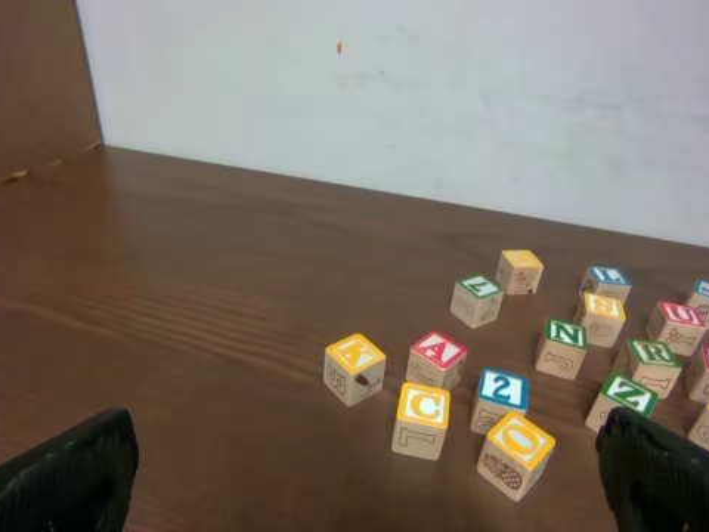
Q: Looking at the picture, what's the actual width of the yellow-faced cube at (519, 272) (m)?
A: 0.041
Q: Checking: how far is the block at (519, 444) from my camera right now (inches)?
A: 10.4
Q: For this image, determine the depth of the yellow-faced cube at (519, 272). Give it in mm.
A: 433
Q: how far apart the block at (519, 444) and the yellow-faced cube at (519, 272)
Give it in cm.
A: 20.0
